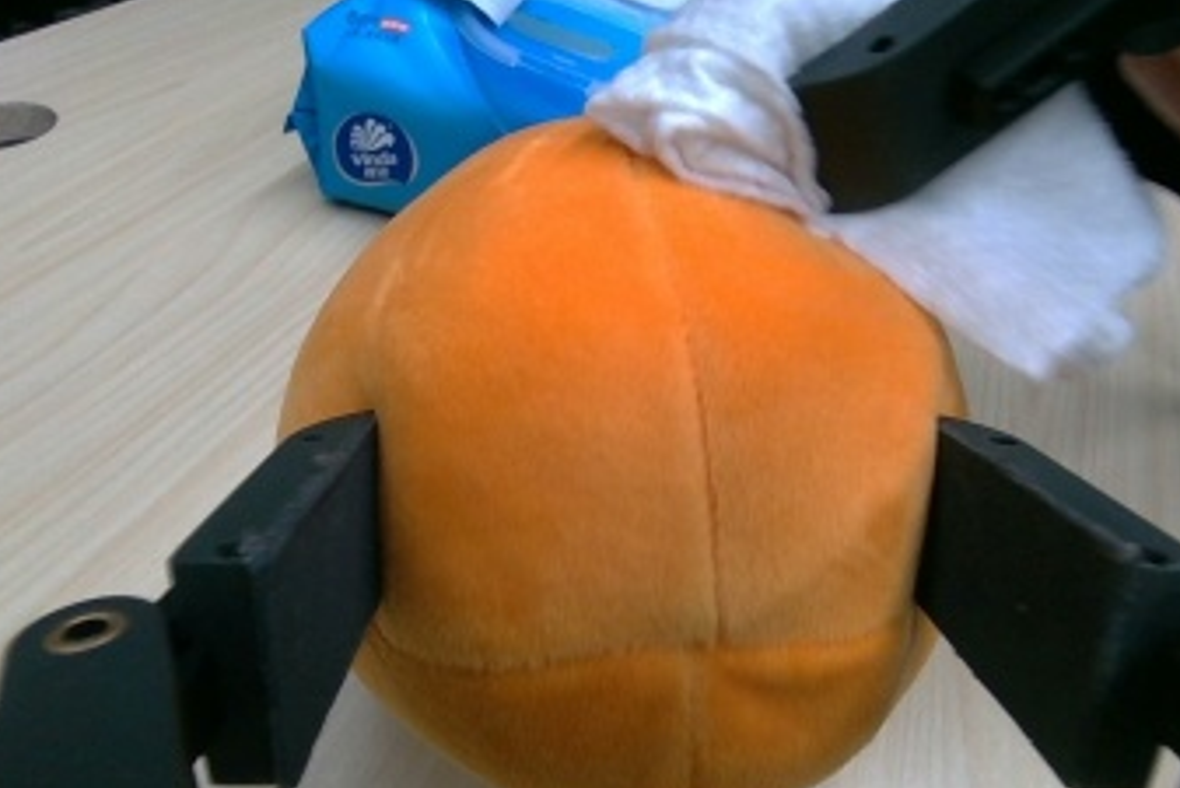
I'm curious how wide the orange plush ball is. I need it in inches. Reply in plain English.
Probably around 3.5 inches.
From the camera's point of view, which is nearer: the blue pack or the orange plush ball? Reply in plain English.
It's the orange plush ball.
